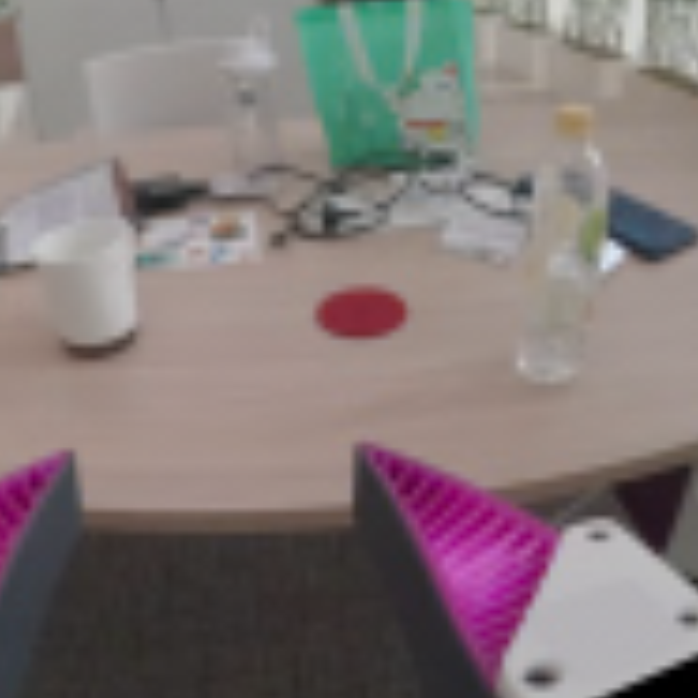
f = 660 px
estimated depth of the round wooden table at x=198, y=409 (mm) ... 523
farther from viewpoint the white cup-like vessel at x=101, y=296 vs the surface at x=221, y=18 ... surface at x=221, y=18
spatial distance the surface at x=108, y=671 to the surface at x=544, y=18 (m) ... 4.721
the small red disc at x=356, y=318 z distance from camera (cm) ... 62.8
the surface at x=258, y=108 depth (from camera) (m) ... 0.894
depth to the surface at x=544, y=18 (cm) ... 423.0
